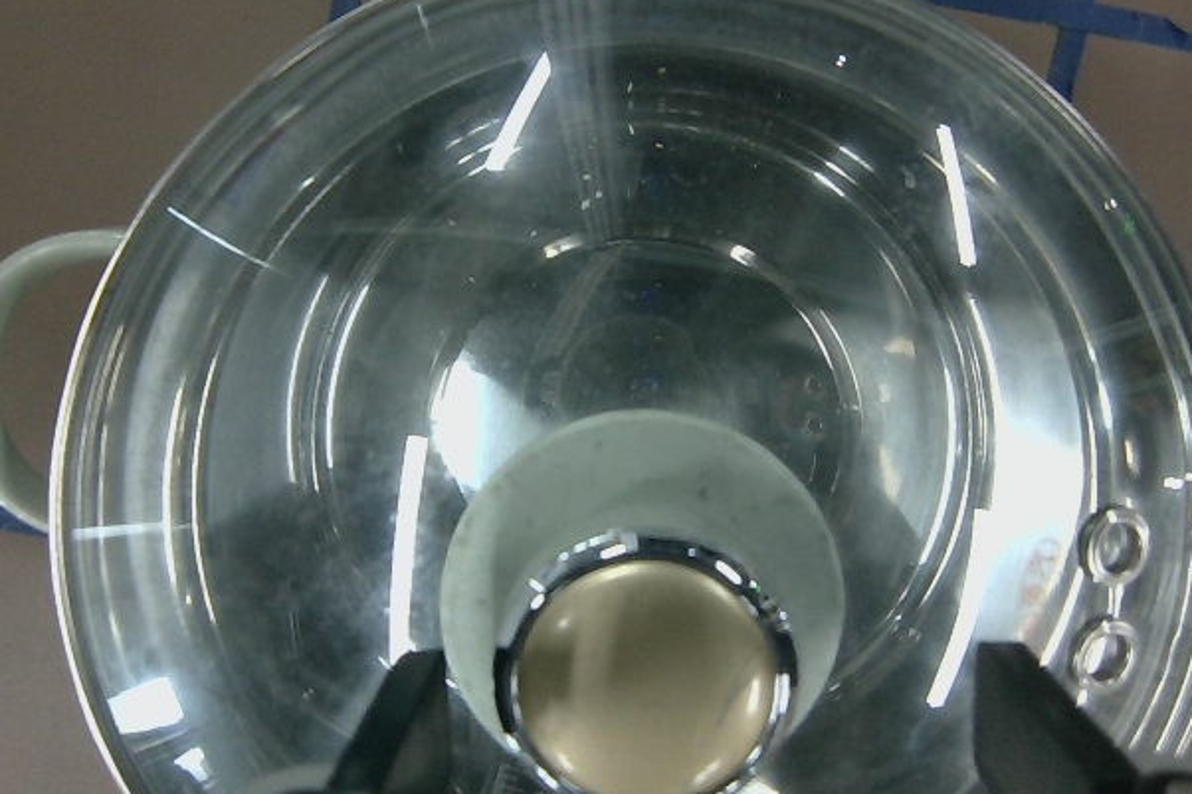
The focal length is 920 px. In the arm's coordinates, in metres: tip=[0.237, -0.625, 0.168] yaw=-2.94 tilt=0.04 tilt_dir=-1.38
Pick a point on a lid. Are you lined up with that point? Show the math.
Lid: at (547, 111)
Going straight down, the gripper lands at: (707, 677)
Gap right in the picture ≈ -0.030 m
Gap up in the picture ≈ 0.106 m
Picture right, in the arm's axes = (cos(yaw), sin(yaw)) = (cos(-2.94), sin(-2.94)) = (-0.980, -0.200)
Picture up, in the arm's axes = (-sin(yaw), cos(yaw)) = (0.200, -0.980)
Move = gap right * picture right + gap up * picture up = -0.030 * (-0.980, -0.200) + 0.106 * (0.200, -0.980) = (0.051, -0.098) m
Target = tip + move = (0.237, -0.625) + (0.051, -0.098) = (0.288, -0.723) m
Length of the move = sqrt(0.051^2 + (-0.098)^2) = 0.110 m
Lined up (within 0.02 m)? 0.110 >= 0.02, so no
